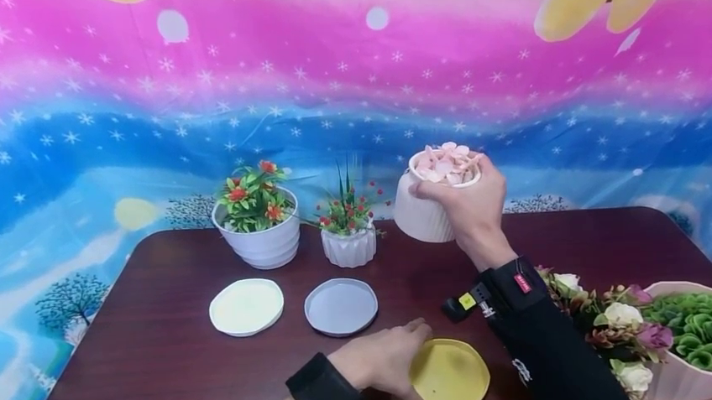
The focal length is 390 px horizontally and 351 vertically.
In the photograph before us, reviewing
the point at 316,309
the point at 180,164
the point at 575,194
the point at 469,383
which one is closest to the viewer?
the point at 469,383

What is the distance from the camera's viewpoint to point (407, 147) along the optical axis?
0.66 meters

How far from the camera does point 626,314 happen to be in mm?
388

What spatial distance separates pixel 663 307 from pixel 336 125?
530 millimetres

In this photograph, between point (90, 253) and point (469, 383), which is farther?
point (90, 253)

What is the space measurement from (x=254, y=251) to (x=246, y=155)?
0.548ft

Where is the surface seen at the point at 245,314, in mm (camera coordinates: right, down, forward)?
(-159, 184, 571)

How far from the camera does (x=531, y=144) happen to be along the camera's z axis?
0.67 m

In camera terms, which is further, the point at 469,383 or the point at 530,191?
the point at 530,191

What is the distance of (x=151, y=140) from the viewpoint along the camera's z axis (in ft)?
1.98

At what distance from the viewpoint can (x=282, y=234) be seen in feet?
1.99

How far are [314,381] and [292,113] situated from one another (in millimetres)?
433

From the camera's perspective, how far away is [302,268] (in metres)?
0.66

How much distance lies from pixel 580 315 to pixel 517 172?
35.0 centimetres

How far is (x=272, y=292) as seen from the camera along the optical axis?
597mm

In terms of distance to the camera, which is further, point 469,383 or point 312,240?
point 312,240

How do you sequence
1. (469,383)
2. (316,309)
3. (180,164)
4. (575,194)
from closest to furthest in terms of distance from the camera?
(469,383), (316,309), (180,164), (575,194)

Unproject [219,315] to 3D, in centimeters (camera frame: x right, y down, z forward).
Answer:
(-19.6, 18.6, 57.4)

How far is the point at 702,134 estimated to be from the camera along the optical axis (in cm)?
62.3

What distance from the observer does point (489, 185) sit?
424 mm

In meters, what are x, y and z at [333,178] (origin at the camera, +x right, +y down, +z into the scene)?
(-0.039, -0.041, 0.708)

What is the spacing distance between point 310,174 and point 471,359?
41.8 centimetres

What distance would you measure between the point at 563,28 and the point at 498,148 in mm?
231
